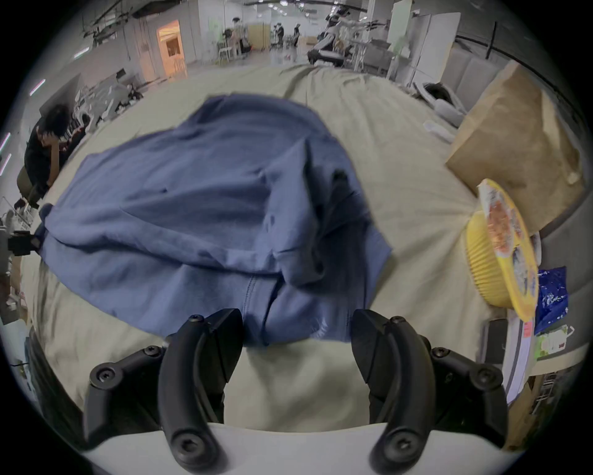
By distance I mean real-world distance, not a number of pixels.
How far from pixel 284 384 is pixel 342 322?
63 millimetres

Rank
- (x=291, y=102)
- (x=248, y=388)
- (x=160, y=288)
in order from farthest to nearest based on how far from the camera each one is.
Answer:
(x=291, y=102), (x=160, y=288), (x=248, y=388)

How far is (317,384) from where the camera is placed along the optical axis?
94 millimetres

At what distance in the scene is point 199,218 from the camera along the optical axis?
19.2 centimetres

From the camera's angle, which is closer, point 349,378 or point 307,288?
point 349,378

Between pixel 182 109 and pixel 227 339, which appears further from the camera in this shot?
pixel 182 109

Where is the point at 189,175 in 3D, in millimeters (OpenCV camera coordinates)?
(-120, -70, 166)

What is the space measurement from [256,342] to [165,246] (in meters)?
0.154

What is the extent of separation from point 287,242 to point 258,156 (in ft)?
0.347

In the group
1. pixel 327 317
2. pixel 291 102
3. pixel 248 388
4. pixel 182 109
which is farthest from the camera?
pixel 182 109

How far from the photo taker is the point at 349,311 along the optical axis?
146 mm

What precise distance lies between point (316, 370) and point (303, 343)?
0.023 meters

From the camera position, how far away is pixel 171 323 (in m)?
0.140

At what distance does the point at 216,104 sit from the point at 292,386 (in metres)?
0.311

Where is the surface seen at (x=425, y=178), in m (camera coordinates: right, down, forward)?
(0.178, -0.083, 0.193)

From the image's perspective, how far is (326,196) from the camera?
159mm

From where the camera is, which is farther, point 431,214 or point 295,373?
point 431,214

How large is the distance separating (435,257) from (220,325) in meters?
0.199

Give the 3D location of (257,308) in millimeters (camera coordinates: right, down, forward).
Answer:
(-36, 64, 150)

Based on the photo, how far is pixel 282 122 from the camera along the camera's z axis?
0.627 ft

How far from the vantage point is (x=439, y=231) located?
15.6 centimetres

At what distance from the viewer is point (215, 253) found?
0.167 metres

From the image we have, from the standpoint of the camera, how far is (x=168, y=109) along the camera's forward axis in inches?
10.92
